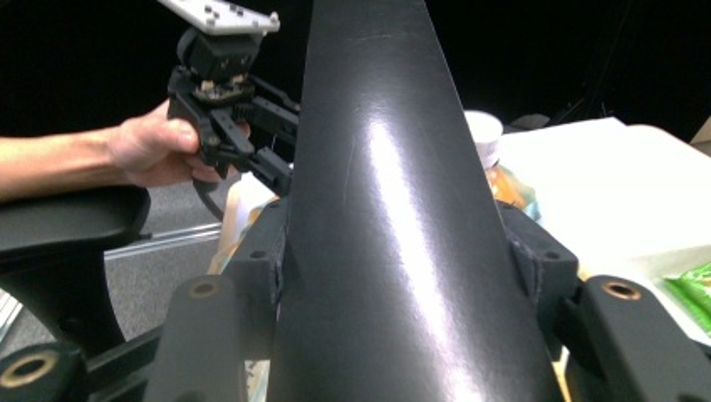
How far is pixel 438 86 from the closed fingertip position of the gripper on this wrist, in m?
0.051

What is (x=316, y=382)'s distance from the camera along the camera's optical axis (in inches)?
2.38

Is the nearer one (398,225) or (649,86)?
(398,225)

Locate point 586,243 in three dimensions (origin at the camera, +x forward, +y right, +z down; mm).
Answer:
(322, 206, 39)

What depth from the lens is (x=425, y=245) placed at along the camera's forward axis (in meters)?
0.077

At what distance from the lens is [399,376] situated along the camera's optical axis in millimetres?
60

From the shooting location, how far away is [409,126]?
0.340 feet

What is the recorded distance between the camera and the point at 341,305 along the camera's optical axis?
70 mm

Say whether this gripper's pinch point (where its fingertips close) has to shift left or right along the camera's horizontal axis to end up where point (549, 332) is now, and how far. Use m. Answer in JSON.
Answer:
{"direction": "right", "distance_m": 0.031}

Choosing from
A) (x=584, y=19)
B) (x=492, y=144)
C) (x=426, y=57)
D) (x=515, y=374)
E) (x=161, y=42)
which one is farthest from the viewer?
(x=584, y=19)

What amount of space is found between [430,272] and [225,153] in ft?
0.672

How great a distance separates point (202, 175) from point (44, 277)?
0.192m

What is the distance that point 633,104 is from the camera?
1230 mm

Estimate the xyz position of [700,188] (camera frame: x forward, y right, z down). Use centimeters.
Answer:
(37.2, 35.5, -1.2)

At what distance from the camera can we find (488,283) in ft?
0.237

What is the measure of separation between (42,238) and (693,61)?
1.482 metres

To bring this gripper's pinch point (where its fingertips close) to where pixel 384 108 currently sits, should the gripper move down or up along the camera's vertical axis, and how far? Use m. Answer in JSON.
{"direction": "up", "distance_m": 0.035}

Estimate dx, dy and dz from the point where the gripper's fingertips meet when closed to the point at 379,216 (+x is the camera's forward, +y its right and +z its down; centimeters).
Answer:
(-3.1, -0.3, -0.3)

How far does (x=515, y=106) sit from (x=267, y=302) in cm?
159.2

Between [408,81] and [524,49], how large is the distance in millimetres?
1429

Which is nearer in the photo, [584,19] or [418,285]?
[418,285]

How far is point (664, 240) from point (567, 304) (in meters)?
0.343

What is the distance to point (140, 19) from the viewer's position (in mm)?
1015

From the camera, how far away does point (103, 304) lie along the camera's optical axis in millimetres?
407

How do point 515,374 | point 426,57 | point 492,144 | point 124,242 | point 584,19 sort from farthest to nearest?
1. point 584,19
2. point 124,242
3. point 492,144
4. point 426,57
5. point 515,374

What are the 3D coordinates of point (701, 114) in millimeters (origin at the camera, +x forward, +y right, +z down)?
(1042, 997, -246)

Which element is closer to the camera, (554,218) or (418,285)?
(418,285)
